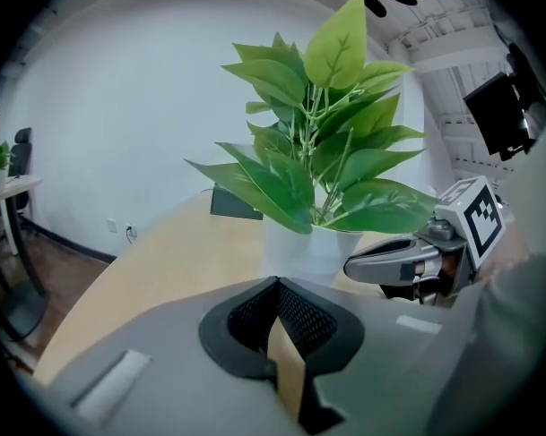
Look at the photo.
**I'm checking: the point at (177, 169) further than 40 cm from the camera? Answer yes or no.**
Yes

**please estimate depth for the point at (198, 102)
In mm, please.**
576 mm

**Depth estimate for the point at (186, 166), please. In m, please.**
0.688 m

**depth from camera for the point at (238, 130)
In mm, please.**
699 mm

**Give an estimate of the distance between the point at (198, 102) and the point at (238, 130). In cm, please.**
29.6 cm

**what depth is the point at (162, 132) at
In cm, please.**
57.8 cm

